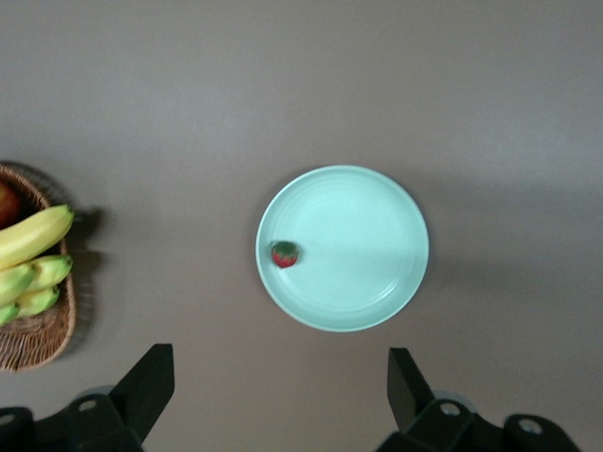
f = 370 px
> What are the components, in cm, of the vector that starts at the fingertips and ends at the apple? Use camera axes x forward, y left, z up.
[26.3, 33.7, 10.0]
